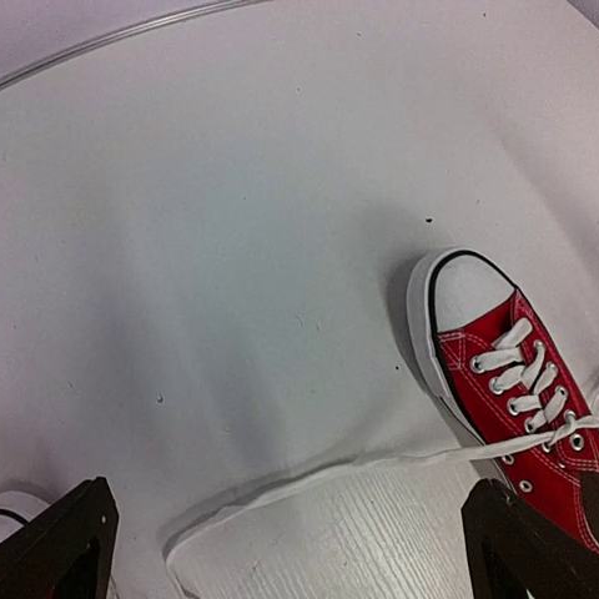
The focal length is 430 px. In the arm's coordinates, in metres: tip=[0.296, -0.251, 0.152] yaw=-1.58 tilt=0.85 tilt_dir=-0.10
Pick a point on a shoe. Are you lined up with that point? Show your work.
Shoe: at (489, 361)
Where the gripper would land if it went straight down: (271, 481)
Gap right in the picture ≈ 0.118 m
Gap up in the picture ≈ 0.061 m
Picture right, in the arm's axes = (cos(yaw), sin(yaw)) = (cos(-1.58), sin(-1.58)) = (-0.009, -1.000)
Picture up, in the arm's axes = (-sin(yaw), cos(yaw)) = (1.000, -0.009)
Move = gap right × picture right + gap up × picture up = 0.118 × (-0.009, -1.000) + 0.061 × (1.000, -0.009) = (0.060, -0.119) m
Target = tip + move = (0.296, -0.251) + (0.060, -0.119) = (0.356, -0.370) m
Length of the move = √(0.060² + (-0.119)²) = 0.133 m
Lined up (within 0.02 m)? 0.133 ≥ 0.02, so no
